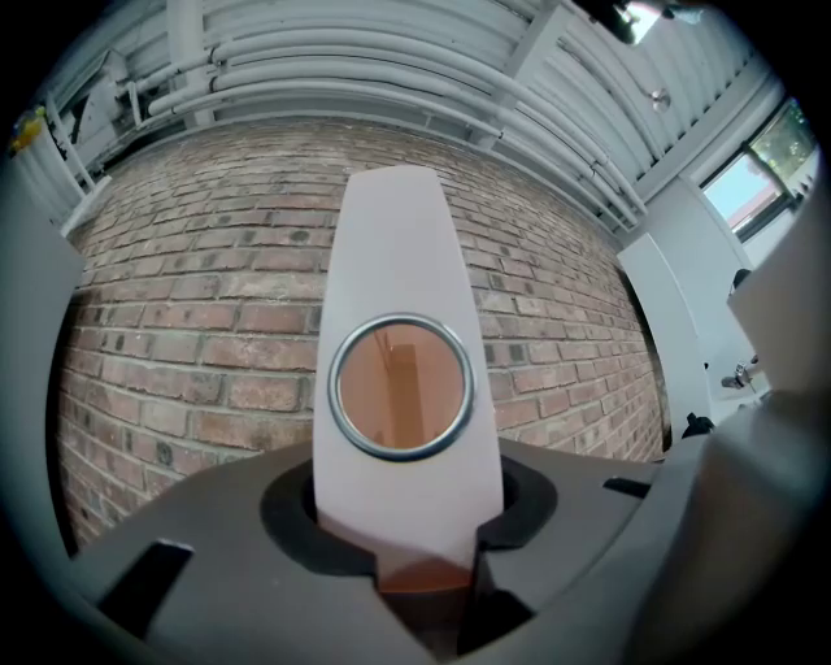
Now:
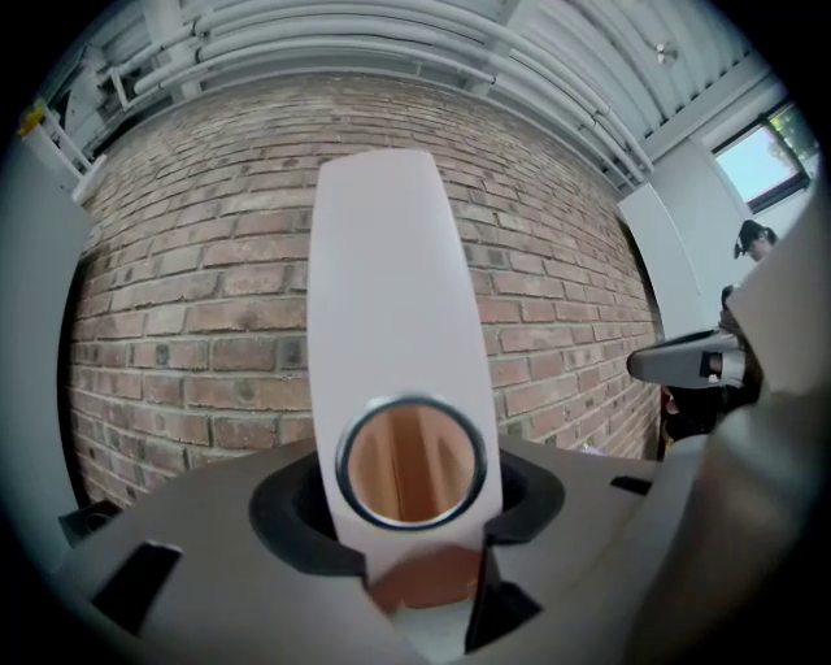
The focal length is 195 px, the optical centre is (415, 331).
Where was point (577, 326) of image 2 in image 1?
[588, 406]
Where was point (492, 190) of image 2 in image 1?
[511, 268]
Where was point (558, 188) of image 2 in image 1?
[564, 250]
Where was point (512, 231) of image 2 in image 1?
[529, 317]
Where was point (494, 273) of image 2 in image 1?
[514, 371]
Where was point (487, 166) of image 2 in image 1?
[503, 240]
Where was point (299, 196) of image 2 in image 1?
[308, 284]
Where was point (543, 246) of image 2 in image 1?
[557, 327]
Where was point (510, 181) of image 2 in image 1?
[524, 254]
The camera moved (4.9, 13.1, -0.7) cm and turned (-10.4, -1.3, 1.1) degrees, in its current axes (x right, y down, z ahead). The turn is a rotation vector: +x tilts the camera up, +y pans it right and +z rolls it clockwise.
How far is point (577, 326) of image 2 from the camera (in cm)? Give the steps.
In image 1: (588, 406)
Lens distortion: too large to triangulate
Estimated depth ≈ 43.2 cm
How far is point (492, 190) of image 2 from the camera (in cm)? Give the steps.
In image 1: (511, 268)
Lens distortion: too large to triangulate
Estimated depth ≈ 44.9 cm
